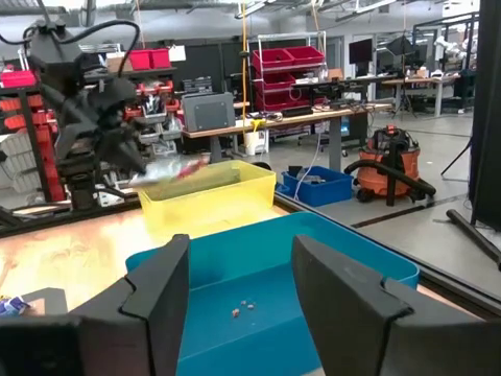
forward distance from the jaw tips along the gripper's axis to the blue tray at pixel (x=257, y=344) (millimeters) = 111
sideways and up-down fingertip shift to the blue tray at pixel (x=257, y=344) (millimeters; positive means right and down) = (27, 153)
